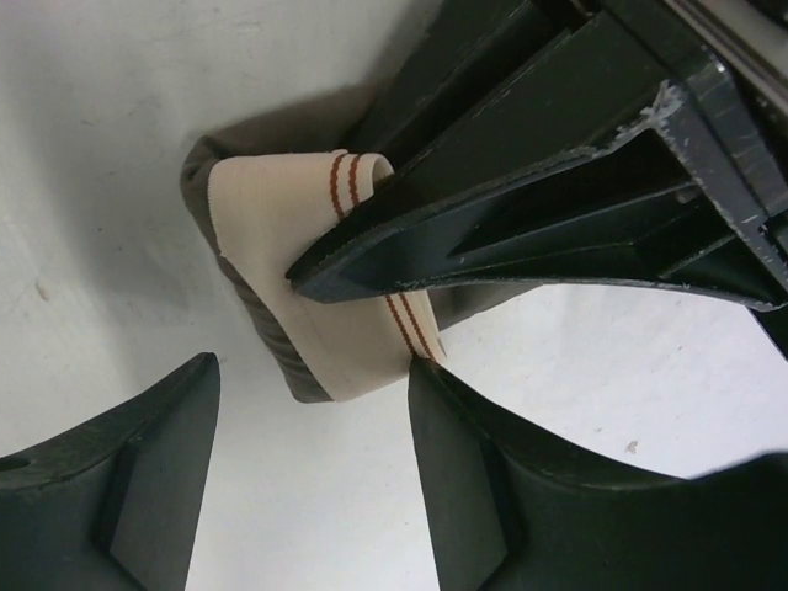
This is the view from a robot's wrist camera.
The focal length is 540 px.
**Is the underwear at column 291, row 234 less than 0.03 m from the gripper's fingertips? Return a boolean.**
false

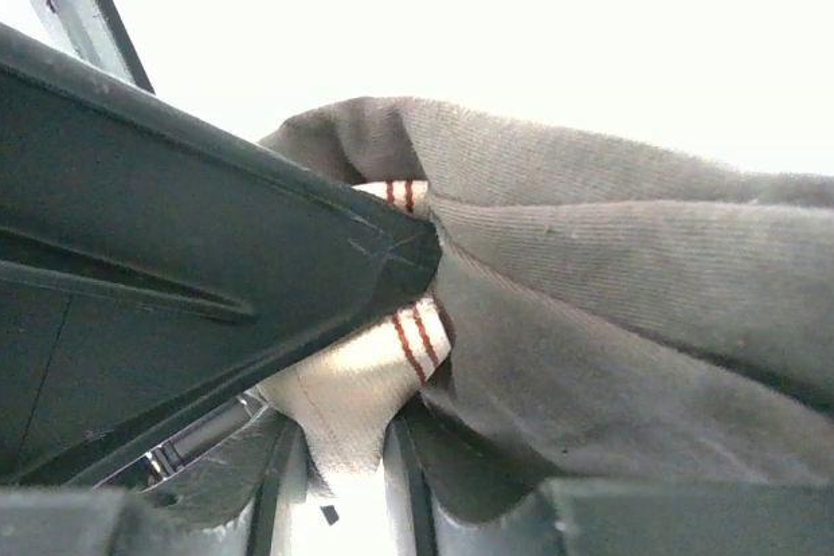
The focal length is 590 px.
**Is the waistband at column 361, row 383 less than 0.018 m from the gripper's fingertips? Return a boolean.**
false

